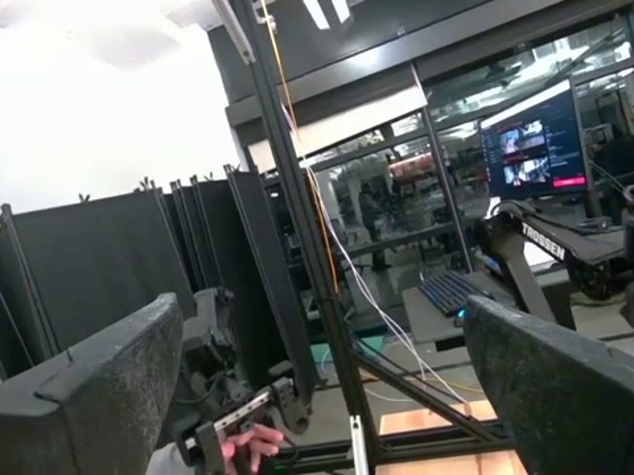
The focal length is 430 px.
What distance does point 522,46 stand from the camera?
3.46 metres

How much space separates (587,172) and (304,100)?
2734 millimetres

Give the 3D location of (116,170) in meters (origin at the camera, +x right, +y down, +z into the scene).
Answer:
(-1.458, -0.486, 3.022)

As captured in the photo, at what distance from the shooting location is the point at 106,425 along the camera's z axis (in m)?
0.07

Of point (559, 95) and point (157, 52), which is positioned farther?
point (157, 52)

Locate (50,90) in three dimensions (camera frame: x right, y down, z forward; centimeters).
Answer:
(-191.5, -106.0, 294.1)

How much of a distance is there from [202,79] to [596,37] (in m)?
3.20

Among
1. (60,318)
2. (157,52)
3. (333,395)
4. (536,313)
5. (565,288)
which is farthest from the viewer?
(157,52)

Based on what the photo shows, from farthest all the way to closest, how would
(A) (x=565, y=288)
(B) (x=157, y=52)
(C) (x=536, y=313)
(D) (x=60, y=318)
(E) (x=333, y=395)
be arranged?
(B) (x=157, y=52) → (E) (x=333, y=395) → (D) (x=60, y=318) → (A) (x=565, y=288) → (C) (x=536, y=313)

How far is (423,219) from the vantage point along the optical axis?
3659 millimetres

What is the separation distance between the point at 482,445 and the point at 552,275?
0.62 meters

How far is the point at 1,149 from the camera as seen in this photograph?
2856 mm

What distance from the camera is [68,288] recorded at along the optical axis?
2120 millimetres

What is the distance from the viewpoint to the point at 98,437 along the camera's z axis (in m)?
0.07

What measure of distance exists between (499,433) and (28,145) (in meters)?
3.30

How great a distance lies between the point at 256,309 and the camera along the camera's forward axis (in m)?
3.04

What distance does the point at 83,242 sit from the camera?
2233 mm

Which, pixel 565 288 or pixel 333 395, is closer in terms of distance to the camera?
pixel 565 288

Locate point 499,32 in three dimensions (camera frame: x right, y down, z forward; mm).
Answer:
(1416, -1599, 3399)

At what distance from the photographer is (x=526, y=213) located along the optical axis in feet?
2.39

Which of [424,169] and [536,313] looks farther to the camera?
[424,169]

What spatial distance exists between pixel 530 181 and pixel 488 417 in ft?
2.72
